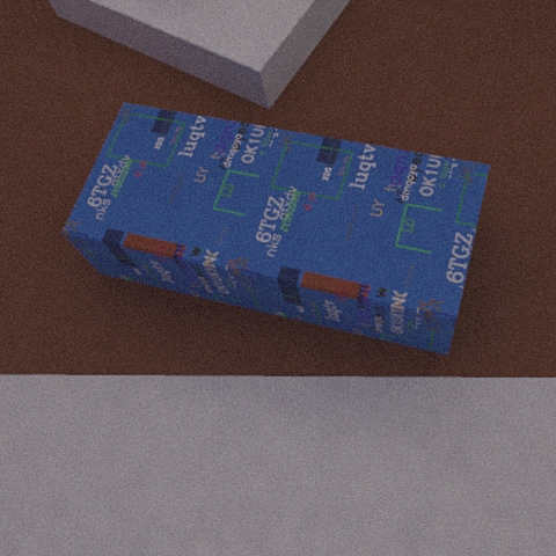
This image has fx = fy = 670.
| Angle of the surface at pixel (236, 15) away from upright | 90 deg |
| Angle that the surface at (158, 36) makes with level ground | 90 deg |
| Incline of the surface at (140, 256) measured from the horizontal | 90 deg |
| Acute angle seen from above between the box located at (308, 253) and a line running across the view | 17 deg |
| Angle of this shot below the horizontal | 64 deg |
